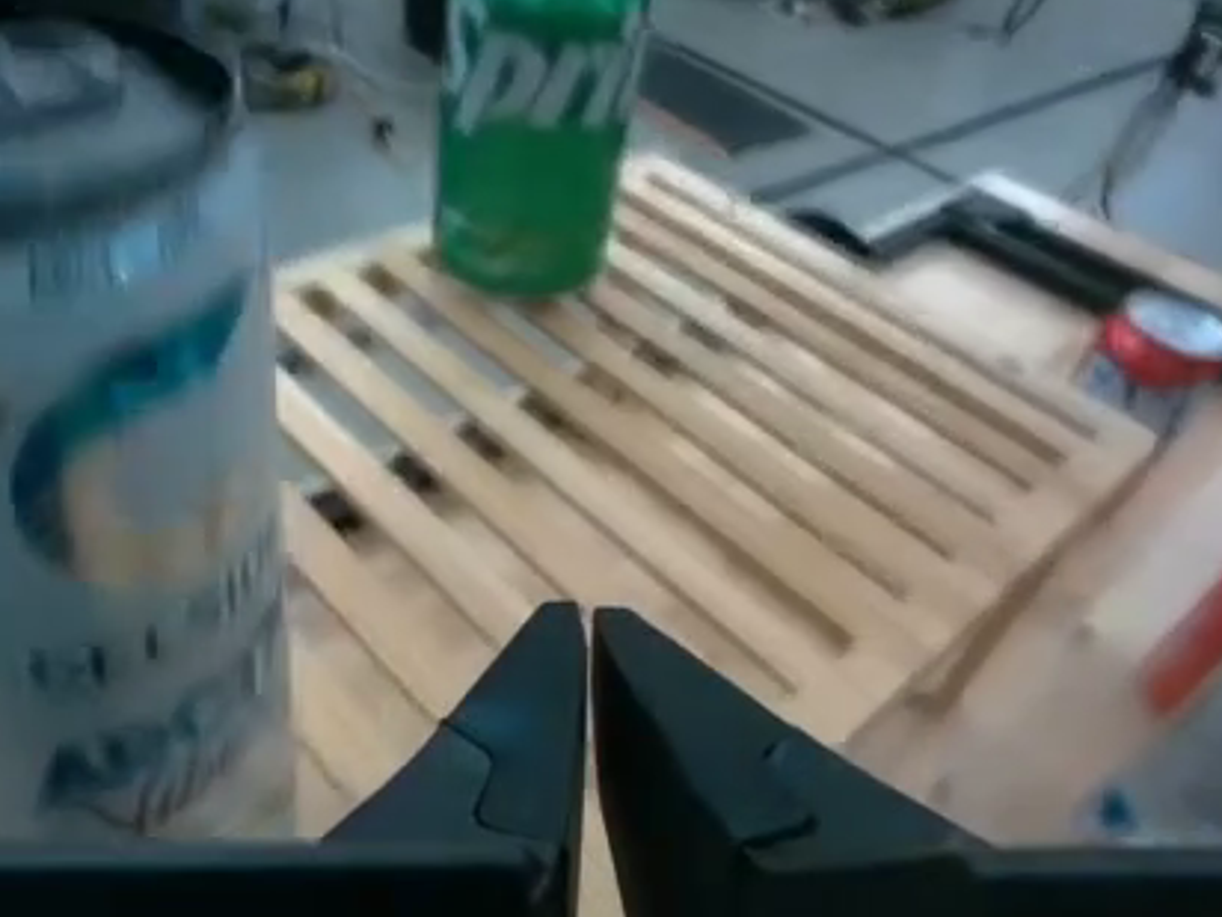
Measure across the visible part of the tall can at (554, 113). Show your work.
True size ~ 6.1 cm
Endpoints: (440, 103), (626, 120)
Size in pixels = sqrt((626 - 440)**2 + (120 - 103)**2) = 187 px
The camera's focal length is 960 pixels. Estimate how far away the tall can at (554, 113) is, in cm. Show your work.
Distance = focal length * true size / size in pixels = 960 * 6.1 / 187 = 31.3 cm
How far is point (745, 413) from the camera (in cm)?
33.0
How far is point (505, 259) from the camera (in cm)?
33.8
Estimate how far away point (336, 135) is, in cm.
269.1
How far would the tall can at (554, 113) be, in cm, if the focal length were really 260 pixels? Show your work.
Distance = focal length * true size / size in pixels = 260 * 6.1 / 187 = 8.5 cm
